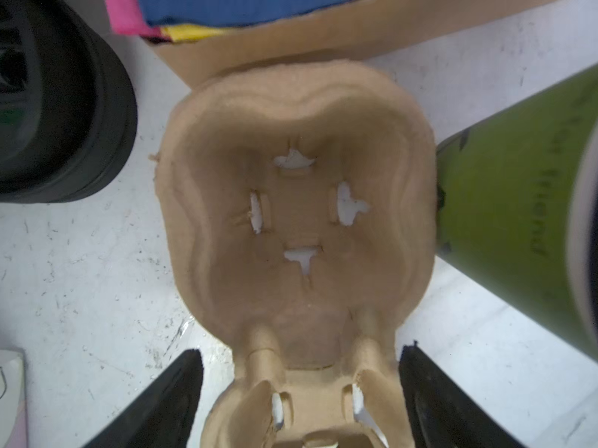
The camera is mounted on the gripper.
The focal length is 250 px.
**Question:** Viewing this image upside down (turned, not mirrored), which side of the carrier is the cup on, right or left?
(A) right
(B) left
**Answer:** B

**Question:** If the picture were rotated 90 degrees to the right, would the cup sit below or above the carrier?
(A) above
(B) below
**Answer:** B

